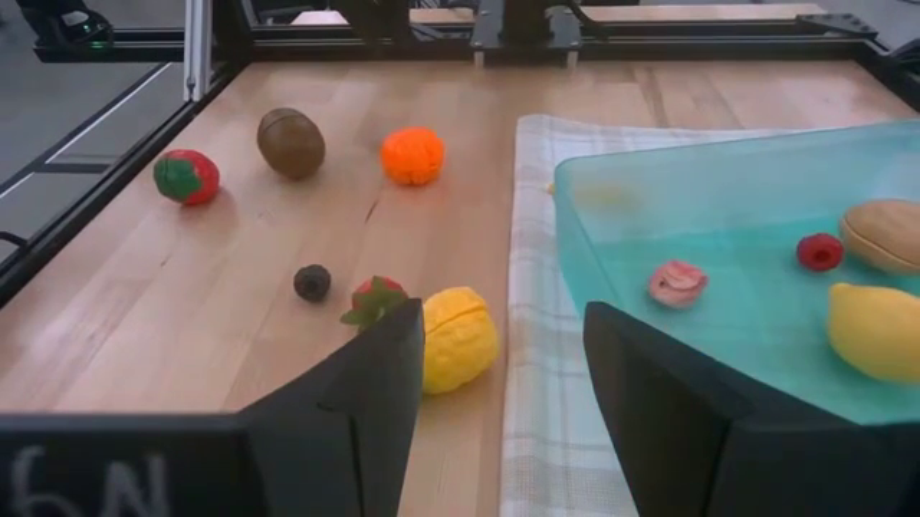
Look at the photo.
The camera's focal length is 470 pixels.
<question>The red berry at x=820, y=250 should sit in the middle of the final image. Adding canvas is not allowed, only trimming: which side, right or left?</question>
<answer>Left</answer>
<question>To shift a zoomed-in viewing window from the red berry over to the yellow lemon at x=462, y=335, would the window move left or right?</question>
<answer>Left</answer>
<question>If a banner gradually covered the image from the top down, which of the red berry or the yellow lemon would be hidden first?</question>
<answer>The red berry</answer>
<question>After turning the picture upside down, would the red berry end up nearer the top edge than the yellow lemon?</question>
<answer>No</answer>
